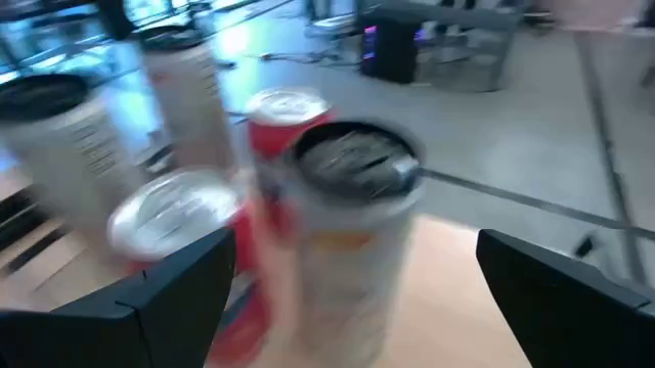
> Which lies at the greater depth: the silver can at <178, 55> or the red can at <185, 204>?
In terms of distance to the camera, between the silver can at <178, 55> and the red can at <185, 204> the larger belongs to the silver can.
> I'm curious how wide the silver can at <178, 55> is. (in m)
The real-world width of the silver can at <178, 55> is close to 0.042 m.
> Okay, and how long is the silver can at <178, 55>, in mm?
The maximum extent of the silver can at <178, 55> is roughly 106 mm.
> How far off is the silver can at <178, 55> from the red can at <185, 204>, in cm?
The straight-line distance between the red can at <185, 204> and the silver can at <178, 55> is 11.9 cm.
